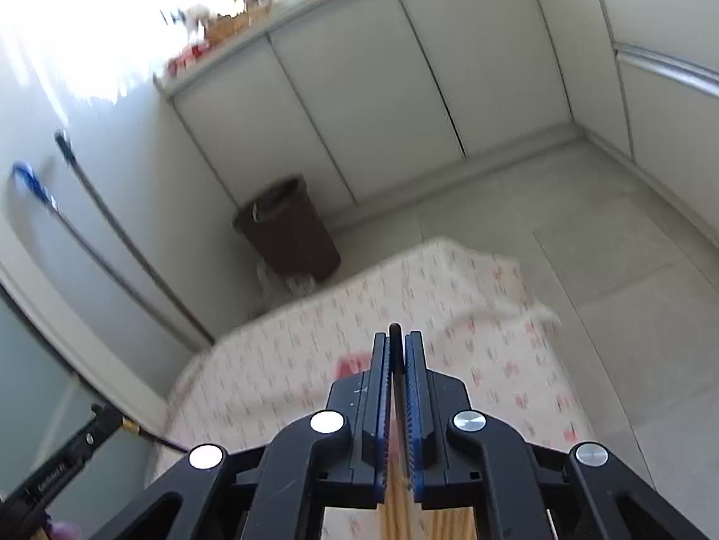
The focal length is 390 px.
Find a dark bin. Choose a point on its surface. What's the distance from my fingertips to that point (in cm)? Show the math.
Where the fingertips would meet: pixel (401, 358), depth ≈ 12.9 cm
Dark bin: pixel (283, 225), depth ≈ 105.9 cm
Forward = object depth - fingertip depth = 105.9 - 12.9 = 93.0 cm
Right of the fingertips ≈ -32.1 cm
Down from the fingertips ≈ -10.9 cm
Total distance = √(forward² + right² + down²) = √(93.0² + (-32.1)² + (-10.9)²) = 99.0 cm
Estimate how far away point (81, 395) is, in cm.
43.7
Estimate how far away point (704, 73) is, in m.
0.448
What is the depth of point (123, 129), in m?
0.844
